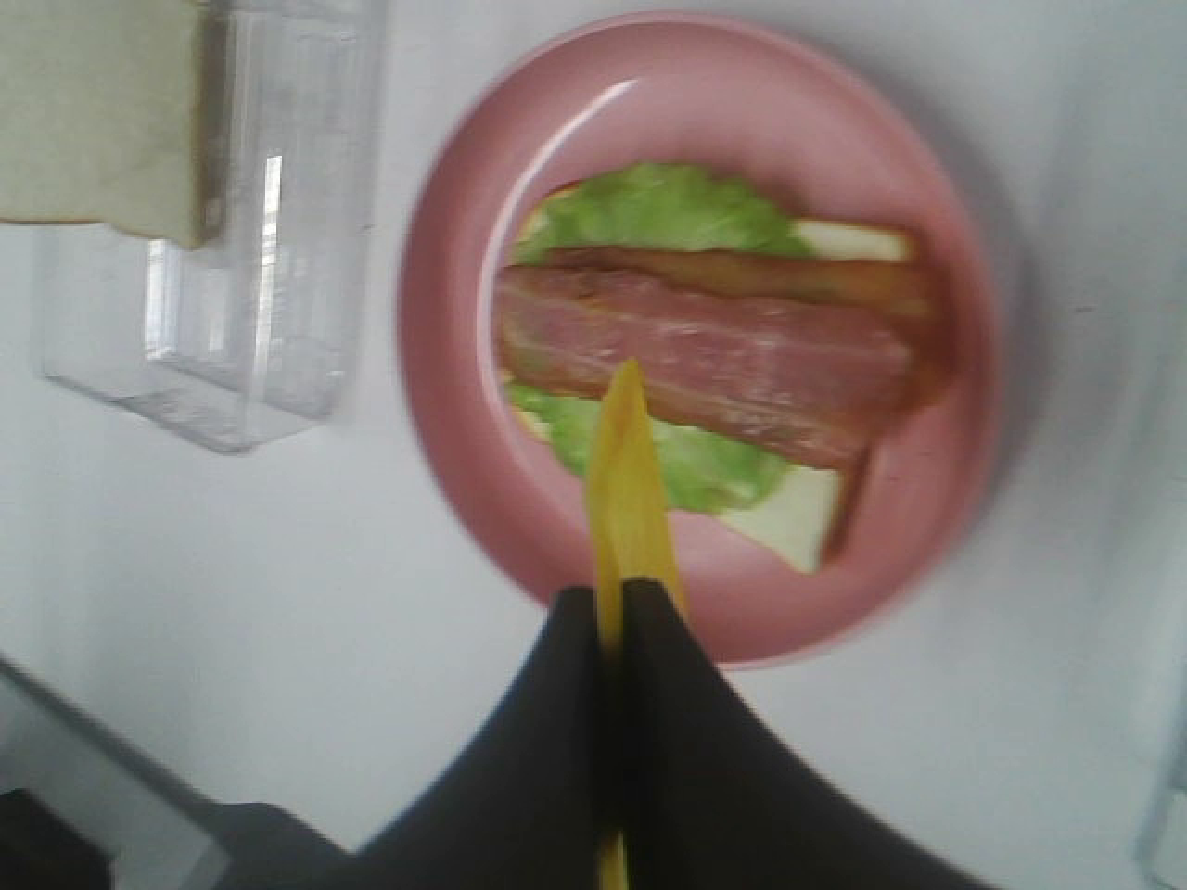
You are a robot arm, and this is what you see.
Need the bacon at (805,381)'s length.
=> 5.2 inches
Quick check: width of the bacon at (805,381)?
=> 1.6 inches
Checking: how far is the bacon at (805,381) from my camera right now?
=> 10.6 inches
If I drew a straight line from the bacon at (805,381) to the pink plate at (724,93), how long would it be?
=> 4.0 inches
